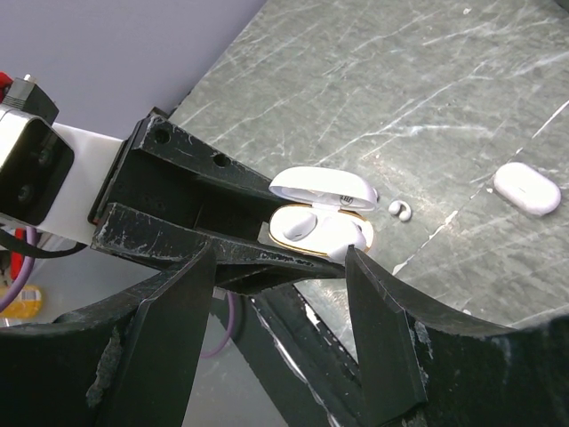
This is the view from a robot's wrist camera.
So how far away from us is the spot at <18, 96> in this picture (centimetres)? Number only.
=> 14.7
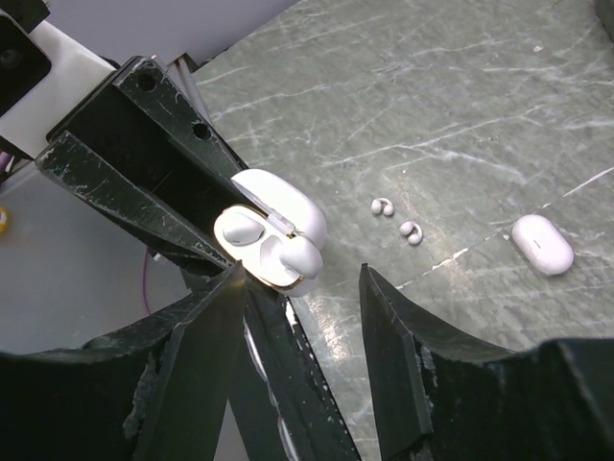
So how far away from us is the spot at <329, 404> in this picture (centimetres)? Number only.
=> 41.7
